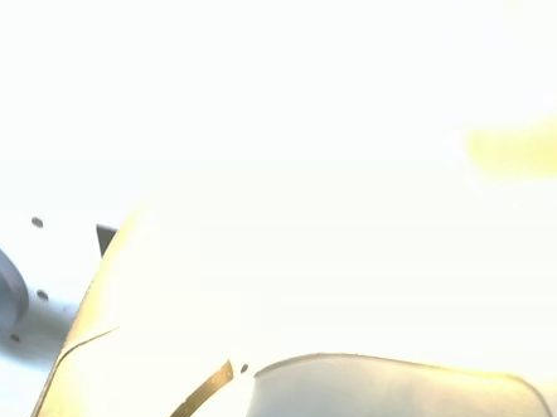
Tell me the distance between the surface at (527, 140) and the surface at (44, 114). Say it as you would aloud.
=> nine inches
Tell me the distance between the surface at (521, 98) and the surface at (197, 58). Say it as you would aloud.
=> five inches
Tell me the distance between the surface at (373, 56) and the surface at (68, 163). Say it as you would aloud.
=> seven inches
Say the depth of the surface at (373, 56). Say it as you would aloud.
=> six inches
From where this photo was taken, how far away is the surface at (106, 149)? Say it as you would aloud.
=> ten inches
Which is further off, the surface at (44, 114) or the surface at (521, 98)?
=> the surface at (44, 114)
